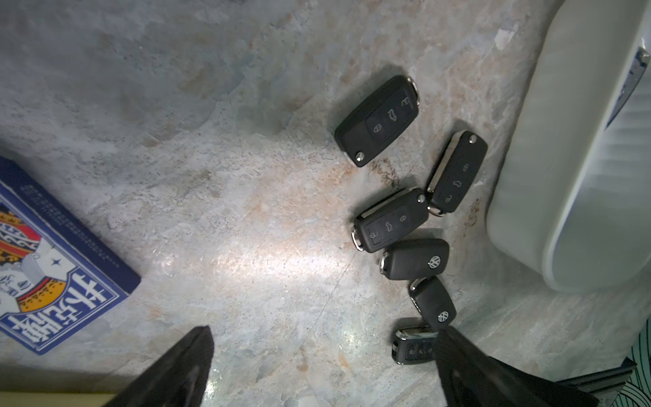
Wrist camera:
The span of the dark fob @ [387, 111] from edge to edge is 3.3 cm.
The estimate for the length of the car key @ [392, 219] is 6.7 cm.
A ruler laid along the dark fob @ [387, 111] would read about 6.5 cm.
